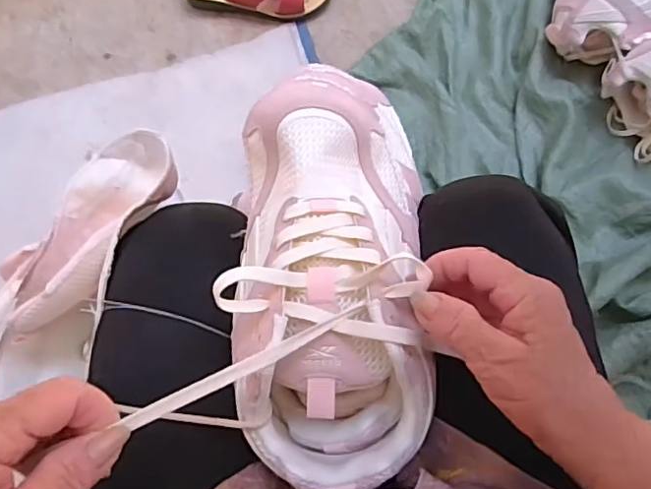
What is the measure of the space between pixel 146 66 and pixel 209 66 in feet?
0.310

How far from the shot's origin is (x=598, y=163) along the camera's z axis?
0.750 m

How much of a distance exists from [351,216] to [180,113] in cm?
57.2

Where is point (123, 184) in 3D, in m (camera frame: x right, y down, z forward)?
(-0.153, -0.047, 0.449)

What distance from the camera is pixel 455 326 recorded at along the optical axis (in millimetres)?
263

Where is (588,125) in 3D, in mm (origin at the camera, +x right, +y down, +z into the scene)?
(405, -183, 803)

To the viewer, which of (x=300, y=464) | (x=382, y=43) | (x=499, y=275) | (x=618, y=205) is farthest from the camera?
(x=382, y=43)

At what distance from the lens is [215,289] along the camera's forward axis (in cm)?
28.8

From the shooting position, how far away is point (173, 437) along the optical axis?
365 millimetres

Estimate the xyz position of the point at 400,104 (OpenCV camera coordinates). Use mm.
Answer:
(111, -201, 781)

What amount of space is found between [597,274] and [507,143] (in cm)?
23.5

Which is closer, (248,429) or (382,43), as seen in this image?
(248,429)

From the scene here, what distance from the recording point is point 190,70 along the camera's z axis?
85.0 cm

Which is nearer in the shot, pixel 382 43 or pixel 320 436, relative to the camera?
pixel 320 436

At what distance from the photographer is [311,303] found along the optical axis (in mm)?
313

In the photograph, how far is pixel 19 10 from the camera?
0.910 metres

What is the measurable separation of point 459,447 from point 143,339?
206 millimetres

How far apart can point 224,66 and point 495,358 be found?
0.716 metres

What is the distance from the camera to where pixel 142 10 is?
0.889 metres

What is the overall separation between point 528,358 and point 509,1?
30.26 inches

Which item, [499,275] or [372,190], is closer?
[499,275]

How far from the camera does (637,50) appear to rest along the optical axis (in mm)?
726

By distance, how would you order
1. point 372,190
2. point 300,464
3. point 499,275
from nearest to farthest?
point 499,275 → point 300,464 → point 372,190
